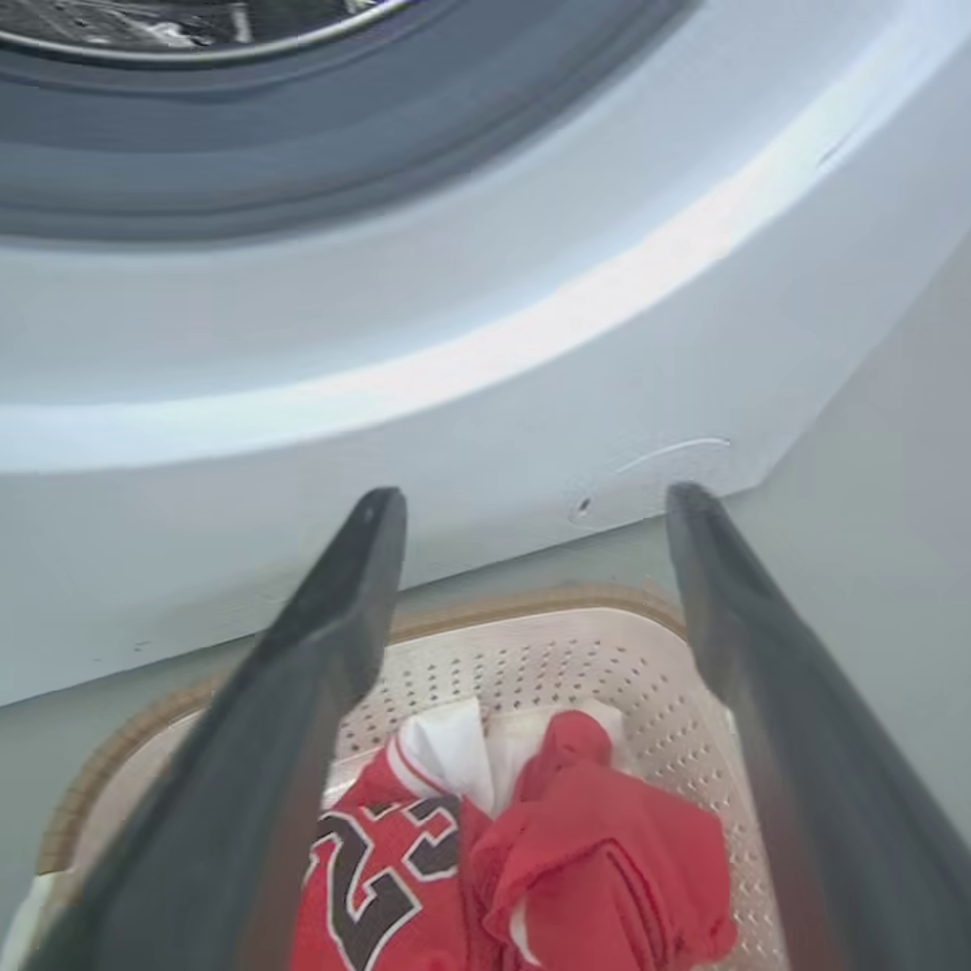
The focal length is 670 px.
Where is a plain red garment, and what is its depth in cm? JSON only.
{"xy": [602, 851], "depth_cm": 28.2}
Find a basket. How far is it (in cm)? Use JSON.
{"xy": [565, 645], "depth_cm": 35.0}
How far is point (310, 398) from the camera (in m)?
0.26
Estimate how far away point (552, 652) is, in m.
0.35
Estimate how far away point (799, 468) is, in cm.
57.1
